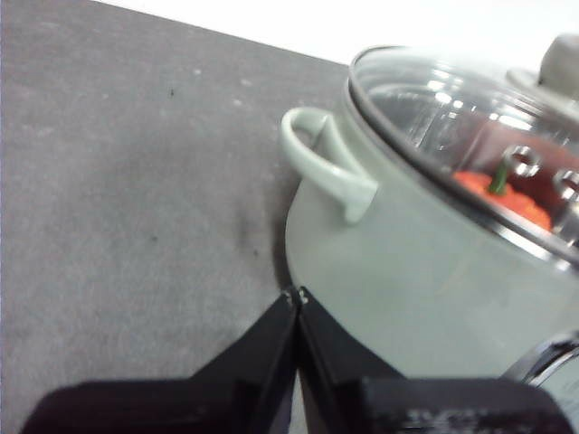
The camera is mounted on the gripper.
The off-center distance of the steamer located at (x=424, y=271) from the gripper centerline is 58 millimetres to the right.
Moving straight along its axis, the tool tip reaches the level of the steamer located at (x=424, y=271) after 51 millimetres.
